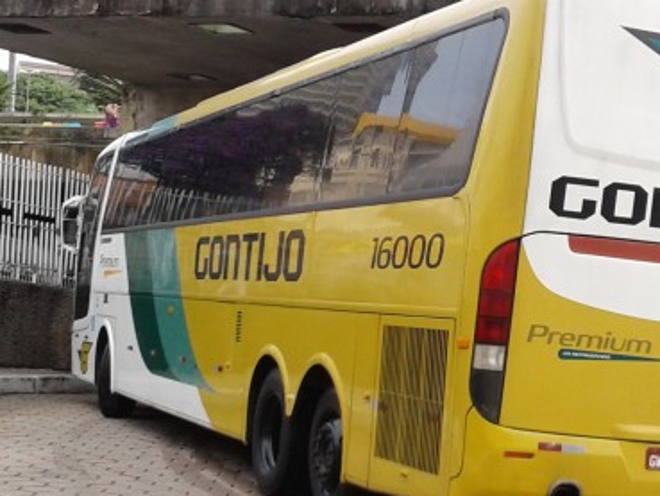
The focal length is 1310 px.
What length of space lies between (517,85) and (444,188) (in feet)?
2.67

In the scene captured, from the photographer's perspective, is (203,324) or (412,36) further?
(203,324)

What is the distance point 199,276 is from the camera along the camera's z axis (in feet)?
40.0

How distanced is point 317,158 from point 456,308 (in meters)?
2.89

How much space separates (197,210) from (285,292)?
2.70 m

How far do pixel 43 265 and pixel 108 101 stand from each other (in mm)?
31272

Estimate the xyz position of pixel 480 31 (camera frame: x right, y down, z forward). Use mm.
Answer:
(875, -1260, 7636)

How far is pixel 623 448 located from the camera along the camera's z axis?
271 inches

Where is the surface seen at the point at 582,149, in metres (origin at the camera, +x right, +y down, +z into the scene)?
(1.34, -0.52, 6.92)

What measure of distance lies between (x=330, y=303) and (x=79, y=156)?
52.2 feet

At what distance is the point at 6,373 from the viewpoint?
18.4 m

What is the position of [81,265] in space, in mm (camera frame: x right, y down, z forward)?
(-3245, 235, 17369)

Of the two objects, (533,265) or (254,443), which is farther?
(254,443)

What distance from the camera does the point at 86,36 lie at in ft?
63.6

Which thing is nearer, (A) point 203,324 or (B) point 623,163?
(B) point 623,163

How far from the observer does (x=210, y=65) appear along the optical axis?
70.0 ft

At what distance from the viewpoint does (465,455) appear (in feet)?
22.3

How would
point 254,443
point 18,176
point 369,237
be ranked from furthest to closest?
1. point 18,176
2. point 254,443
3. point 369,237

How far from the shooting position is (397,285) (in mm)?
7917

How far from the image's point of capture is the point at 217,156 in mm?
12154

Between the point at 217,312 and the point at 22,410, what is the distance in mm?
4846

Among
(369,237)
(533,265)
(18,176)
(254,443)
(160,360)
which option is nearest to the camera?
(533,265)

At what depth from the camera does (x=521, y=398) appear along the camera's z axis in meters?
6.78
